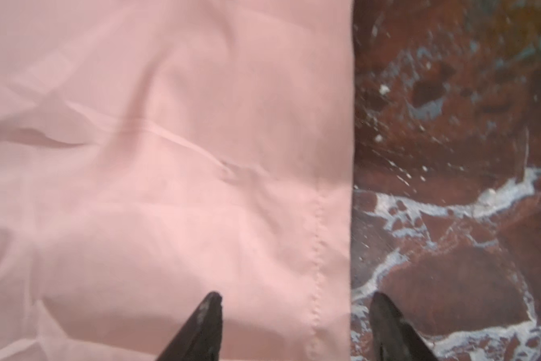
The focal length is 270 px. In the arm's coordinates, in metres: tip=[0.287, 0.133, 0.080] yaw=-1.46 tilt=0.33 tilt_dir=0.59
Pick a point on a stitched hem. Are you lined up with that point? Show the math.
Stitched hem: at (318, 241)
Going straight down, the gripper lands at: (308, 218)
Error right in the image: about 0.006 m
Error up in the image: about -0.014 m
Image right, in the arm's axes = (cos(yaw), sin(yaw)) = (cos(-1.46), sin(-1.46)) = (0.111, -0.994)
Image up, in the arm's axes = (-sin(yaw), cos(yaw)) = (0.994, 0.111)
Move = error right * image right + error up * image up = 0.006 * (0.111, -0.994) + (-0.014) * (0.994, 0.111) = (-0.013, -0.008) m
Goal = tip + move = (0.287, 0.133) + (-0.013, -0.008) = (0.274, 0.125) m
Length of the move = sqrt((-0.013)^2 + (-0.008)^2) = 0.015 m
Lined up (within 0.02 m)? 0.015 < 0.02, so yes
